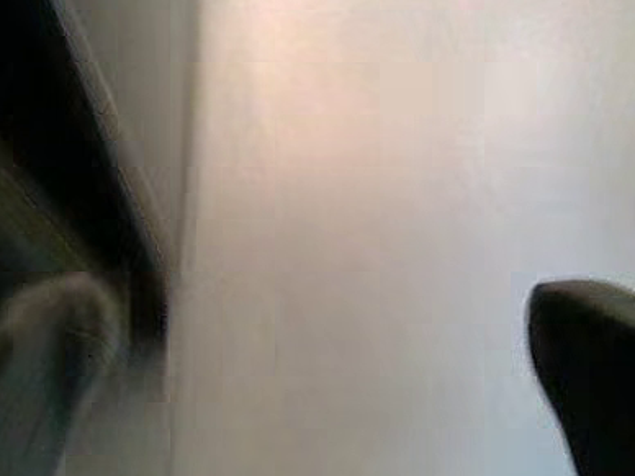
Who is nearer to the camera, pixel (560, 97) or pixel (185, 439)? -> Pixel (185, 439), it seems.
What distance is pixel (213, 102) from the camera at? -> That's 807 mm.
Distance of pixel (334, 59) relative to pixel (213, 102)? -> About 165 mm.
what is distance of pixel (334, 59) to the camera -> That's 844 mm.
